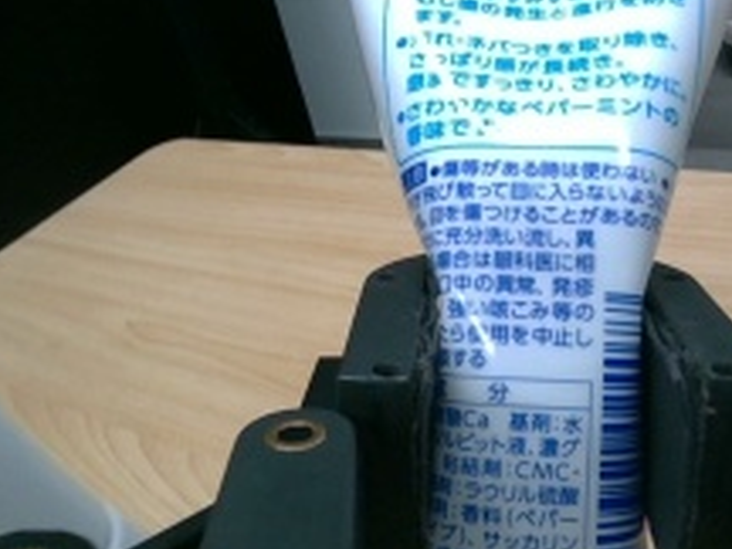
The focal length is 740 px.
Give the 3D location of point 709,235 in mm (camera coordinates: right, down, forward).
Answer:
(155, -18, 315)

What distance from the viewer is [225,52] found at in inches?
56.82

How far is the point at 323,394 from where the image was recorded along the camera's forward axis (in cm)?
8.8

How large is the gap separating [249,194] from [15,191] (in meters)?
1.050

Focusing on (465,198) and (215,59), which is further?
(215,59)

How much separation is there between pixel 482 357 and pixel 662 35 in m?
0.046

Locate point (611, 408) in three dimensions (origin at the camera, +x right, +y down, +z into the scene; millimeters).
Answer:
(29, 16, 83)

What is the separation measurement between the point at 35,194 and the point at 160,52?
0.345 meters

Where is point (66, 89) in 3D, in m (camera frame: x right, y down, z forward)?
(-0.529, -0.331, 1.387)

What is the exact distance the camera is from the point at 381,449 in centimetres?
7.7

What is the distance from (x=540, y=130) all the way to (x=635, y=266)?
20 mm

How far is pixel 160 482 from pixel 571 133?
9.70 inches

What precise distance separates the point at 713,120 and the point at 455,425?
1.671 meters

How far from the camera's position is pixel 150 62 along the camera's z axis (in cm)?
144.9

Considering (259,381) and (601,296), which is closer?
(601,296)

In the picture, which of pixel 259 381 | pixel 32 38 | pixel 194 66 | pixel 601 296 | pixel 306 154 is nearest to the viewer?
pixel 601 296

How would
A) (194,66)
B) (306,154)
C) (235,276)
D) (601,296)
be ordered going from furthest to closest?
(194,66) → (306,154) → (235,276) → (601,296)

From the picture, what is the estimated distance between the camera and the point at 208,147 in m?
0.550

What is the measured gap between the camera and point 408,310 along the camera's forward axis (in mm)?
89

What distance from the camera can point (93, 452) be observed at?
0.316 meters

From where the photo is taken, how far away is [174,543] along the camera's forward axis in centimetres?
7.2

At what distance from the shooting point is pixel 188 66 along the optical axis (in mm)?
1434

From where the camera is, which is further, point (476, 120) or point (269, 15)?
point (269, 15)
